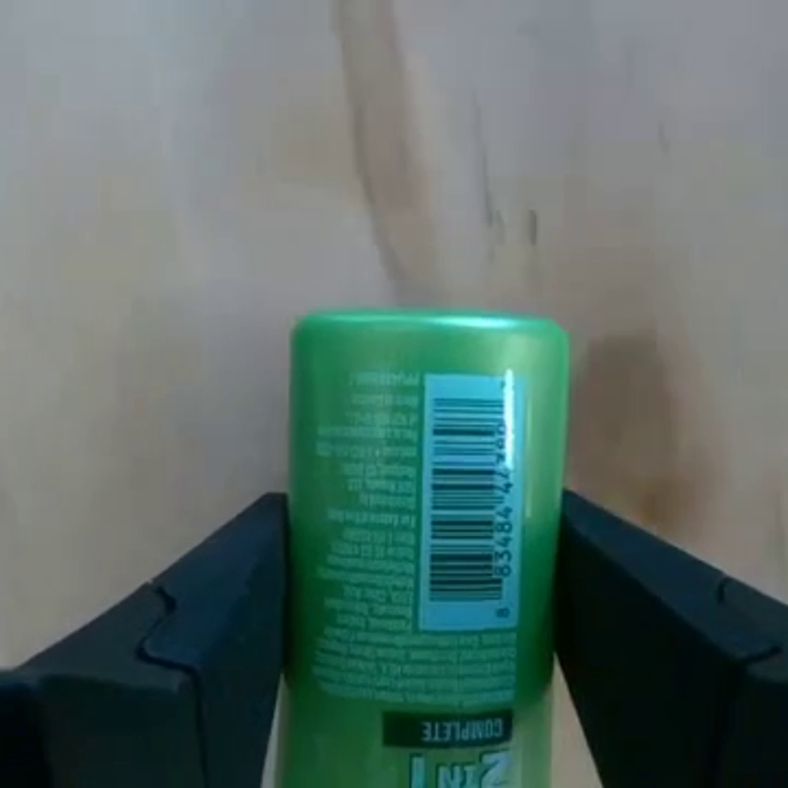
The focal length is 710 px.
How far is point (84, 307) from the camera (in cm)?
12.3
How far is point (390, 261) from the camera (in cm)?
11.5
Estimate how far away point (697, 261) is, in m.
0.108
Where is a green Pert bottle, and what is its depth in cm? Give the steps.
Position in the image: (432, 390)
Edge pixels: (290, 546), (555, 555)
Size in pixels = sqrt((555 - 290)^2 + (555 - 546)^2) = 265 px
Physical size ≈ 3.2 cm
Depth = focal length * physical size / size in pixels = 710 * 3.2 / 265 = 8.6 cm
